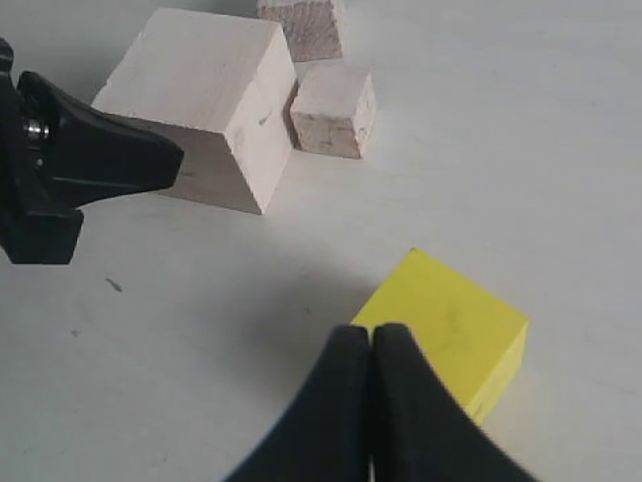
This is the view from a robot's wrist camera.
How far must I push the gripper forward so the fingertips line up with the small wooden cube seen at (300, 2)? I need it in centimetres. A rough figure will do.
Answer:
Roughly 33 cm.
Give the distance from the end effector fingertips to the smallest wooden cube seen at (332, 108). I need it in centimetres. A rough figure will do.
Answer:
Roughly 27 cm.
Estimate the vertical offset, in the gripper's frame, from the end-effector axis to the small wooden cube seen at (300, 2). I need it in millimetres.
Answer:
37 mm up.
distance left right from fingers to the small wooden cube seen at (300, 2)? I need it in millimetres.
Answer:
36 mm left.
